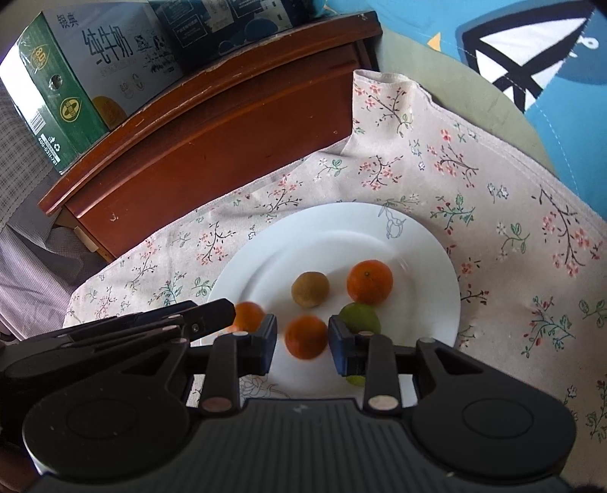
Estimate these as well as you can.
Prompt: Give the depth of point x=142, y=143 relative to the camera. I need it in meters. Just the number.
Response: 0.277

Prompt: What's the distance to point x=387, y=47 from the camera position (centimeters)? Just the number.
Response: 23.2

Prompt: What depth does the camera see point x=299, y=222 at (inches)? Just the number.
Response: 10.8

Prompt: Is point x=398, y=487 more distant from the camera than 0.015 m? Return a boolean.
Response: True

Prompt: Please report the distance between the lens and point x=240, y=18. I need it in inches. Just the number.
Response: 13.7

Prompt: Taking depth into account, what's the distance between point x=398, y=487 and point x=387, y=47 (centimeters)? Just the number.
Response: 33.8

